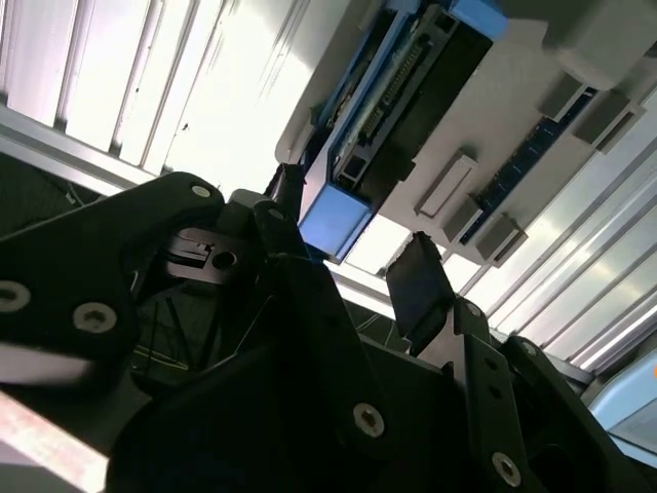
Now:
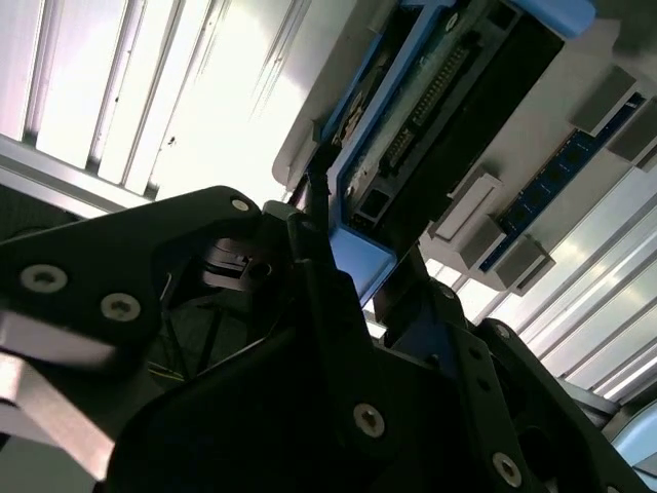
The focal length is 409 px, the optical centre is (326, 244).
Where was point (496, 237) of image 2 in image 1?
[473, 213]
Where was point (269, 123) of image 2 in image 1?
[272, 111]
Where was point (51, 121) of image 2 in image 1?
[80, 109]
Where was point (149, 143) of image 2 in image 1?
[165, 129]
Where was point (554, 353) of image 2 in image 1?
[534, 324]
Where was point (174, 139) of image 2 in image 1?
[187, 125]
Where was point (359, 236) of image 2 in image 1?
[343, 189]
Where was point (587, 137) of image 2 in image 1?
[552, 122]
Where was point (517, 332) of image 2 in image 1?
[498, 304]
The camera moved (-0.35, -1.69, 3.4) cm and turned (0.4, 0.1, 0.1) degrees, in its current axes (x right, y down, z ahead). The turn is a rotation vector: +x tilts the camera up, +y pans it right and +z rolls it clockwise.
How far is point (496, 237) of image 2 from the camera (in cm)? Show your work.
In image 1: (473, 213)
Lens distortion: small
Without the rotation = (473, 213) rotated by (-0.4, -0.1, -0.1) degrees = (472, 216)
Parallax in x = 472 - 496 = -24 px
Pixels from centre = 472 - 326 = 146 px
Depth = (focal length · move right - pixels from centre · move ahead) / parallax = (409 · (-0.35) - 146 · 3.4) / (-24) = (-143.15 - 496.4) / (-24) = -639.55 / (-24) = 26.6 cm
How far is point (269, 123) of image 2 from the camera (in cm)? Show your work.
In image 1: (272, 111)
Lens distortion: small
Without the rotation = (272, 111) rotated by (-0.4, -0.1, -0.1) degrees = (271, 114)
Parallax in y = 114 - 123 = -9 px, too small to triangulate
Estimated depth ≈ 25.9 cm
